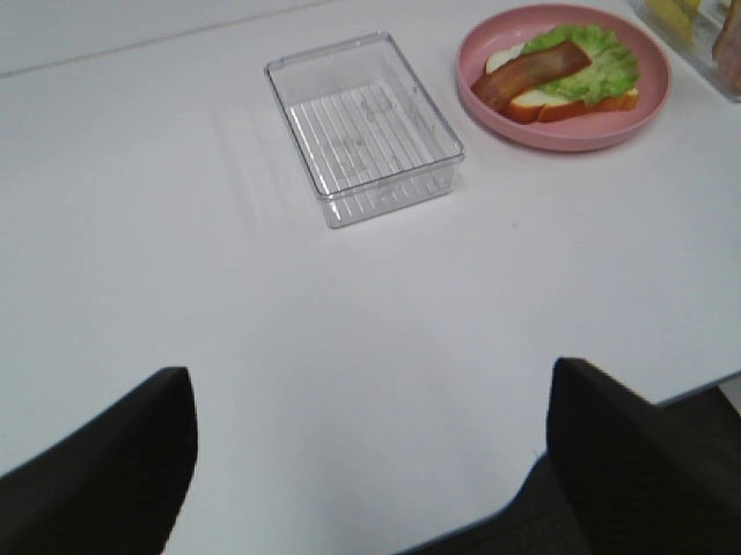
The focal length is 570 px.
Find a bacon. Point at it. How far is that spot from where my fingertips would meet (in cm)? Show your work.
Where the fingertips would meet: at (368, 402), depth ≈ 12.1 cm
Bacon: at (526, 72), depth ≈ 56.8 cm
Ahead = object depth - fingertip depth = 56.8 - 12.1 = 44.7 cm
Right of the fingertips ≈ 15.6 cm
Down from the fingertips ≈ -21.0 cm
Distance = √(ahead² + right² + down²) = √(44.7² + 15.6² + (-21.0)²) = 51.8 cm
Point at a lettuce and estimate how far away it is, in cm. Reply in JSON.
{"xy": [610, 75], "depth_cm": 56.9}
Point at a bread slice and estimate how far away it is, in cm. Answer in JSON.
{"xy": [534, 104], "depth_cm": 55.5}
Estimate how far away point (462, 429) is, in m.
0.393
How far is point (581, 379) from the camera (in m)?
0.106
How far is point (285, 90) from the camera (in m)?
0.589
